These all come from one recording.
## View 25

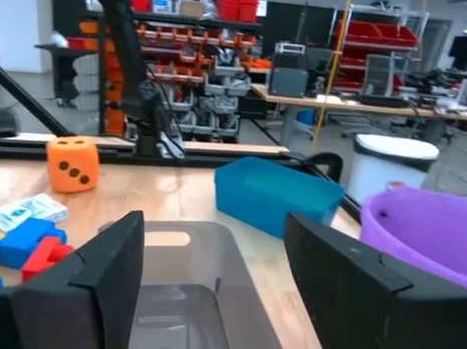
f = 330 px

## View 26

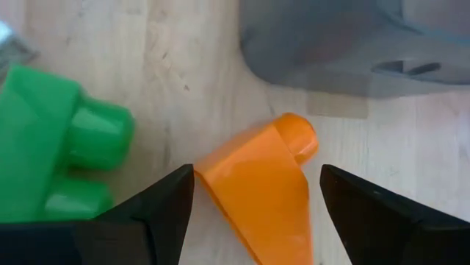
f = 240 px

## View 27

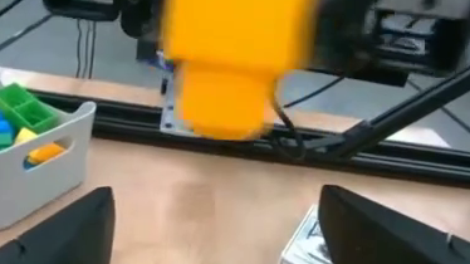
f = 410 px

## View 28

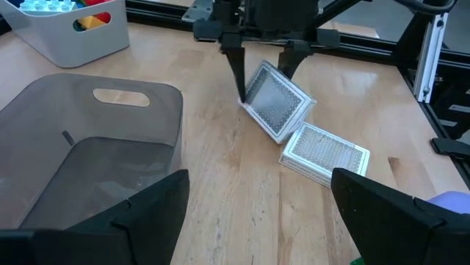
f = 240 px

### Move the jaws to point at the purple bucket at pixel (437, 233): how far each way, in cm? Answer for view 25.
right: 26.0, down: 13.2

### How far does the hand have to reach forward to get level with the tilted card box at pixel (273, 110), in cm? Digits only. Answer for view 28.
19.3

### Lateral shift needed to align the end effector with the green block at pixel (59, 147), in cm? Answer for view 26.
left: 6.8

